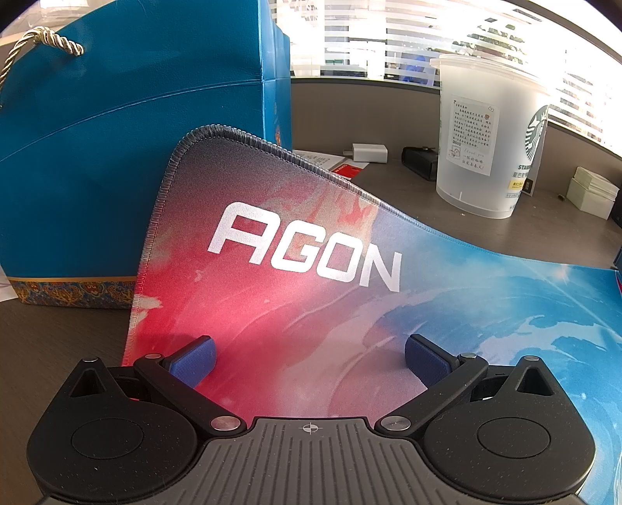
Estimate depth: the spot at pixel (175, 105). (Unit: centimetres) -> ~10.3 cm
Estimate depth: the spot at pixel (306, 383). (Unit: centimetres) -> ~14.1 cm
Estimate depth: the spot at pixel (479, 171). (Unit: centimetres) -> ~26.7 cm
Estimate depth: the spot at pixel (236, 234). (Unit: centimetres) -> ~13.5 cm
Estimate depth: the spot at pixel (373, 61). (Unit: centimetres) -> ~37.1 cm
